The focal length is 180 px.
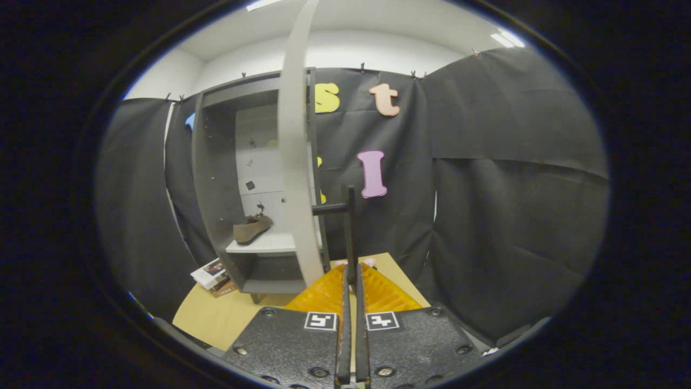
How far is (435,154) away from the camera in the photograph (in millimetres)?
1056

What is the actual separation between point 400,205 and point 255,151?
0.931 meters

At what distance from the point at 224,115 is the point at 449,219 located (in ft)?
4.511

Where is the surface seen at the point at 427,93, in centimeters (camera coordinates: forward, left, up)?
(95.3, -54.5, 88.4)

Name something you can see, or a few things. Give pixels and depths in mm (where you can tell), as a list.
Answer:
- tan wooden tabletop (226, 316)
- dark grey open-fronted shoe cabinet (207, 178): 428 mm
- pale grey cabinet door (295, 162)
- brown flat shoe (251, 228): 556 mm

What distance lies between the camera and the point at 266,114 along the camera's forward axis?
2.083 feet

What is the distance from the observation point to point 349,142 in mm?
971

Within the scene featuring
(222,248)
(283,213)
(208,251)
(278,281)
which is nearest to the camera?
(222,248)

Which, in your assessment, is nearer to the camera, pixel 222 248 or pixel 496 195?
pixel 222 248

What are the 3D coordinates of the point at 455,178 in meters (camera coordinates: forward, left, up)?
(0.924, -0.624, 0.158)

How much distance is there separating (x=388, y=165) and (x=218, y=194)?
3.024 feet

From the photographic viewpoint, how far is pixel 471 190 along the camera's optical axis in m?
0.809

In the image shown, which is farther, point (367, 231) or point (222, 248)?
point (367, 231)

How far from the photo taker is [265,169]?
0.688 metres

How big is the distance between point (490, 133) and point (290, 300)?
4.167 ft

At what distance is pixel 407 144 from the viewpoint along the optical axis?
1065 millimetres

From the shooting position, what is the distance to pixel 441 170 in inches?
40.97

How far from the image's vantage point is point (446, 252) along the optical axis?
1.052 m
